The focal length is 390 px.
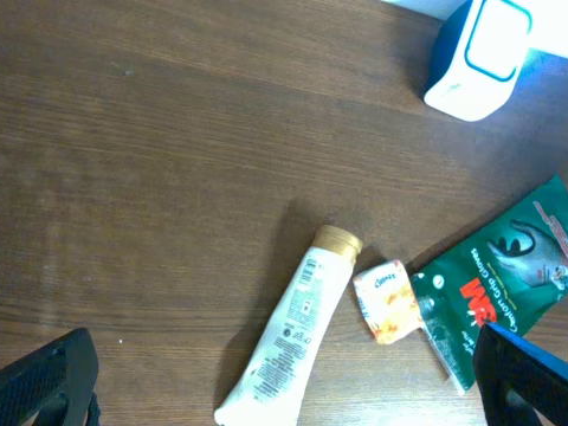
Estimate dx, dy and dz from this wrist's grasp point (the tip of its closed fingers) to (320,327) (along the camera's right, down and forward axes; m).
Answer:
(0.034, 0.071, 0.258)

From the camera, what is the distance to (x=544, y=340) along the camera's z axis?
0.486 meters

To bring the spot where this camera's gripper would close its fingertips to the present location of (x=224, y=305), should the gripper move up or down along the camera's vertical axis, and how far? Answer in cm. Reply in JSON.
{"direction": "down", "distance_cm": 5.6}

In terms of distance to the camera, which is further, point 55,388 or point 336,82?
point 336,82

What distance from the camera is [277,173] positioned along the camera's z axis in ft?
1.344

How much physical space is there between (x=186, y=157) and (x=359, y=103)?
0.214 meters

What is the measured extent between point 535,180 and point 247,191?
407 mm

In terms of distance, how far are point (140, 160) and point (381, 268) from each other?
0.871 ft

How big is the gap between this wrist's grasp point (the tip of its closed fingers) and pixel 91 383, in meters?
0.049

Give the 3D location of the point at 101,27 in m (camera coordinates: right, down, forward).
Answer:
(-0.180, -0.182, 0.376)

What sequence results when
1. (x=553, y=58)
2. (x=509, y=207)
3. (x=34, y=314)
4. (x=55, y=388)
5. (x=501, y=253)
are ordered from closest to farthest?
(x=55, y=388) < (x=34, y=314) < (x=501, y=253) < (x=509, y=207) < (x=553, y=58)

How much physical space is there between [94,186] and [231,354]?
202 mm

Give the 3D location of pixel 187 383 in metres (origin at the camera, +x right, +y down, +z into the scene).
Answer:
(-0.088, 0.156, 0.350)

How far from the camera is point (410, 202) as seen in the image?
0.455 metres

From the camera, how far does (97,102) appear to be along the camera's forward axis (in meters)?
0.365

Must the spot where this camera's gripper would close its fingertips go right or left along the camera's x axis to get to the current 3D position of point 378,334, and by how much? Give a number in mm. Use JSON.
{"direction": "right", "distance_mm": 99}

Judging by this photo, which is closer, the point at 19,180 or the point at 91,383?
the point at 91,383

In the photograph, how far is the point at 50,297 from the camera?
328 millimetres

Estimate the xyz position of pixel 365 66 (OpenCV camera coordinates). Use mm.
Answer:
(99, -178, 467)

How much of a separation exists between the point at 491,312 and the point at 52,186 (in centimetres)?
48.5

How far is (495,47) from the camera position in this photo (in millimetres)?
434

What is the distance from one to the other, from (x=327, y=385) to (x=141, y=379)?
180mm

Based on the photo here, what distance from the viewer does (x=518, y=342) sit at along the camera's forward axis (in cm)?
8.3

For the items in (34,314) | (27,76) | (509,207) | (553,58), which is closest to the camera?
(34,314)

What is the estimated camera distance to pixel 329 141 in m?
0.435

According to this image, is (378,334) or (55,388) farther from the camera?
(378,334)

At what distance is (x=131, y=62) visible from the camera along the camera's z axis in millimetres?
381
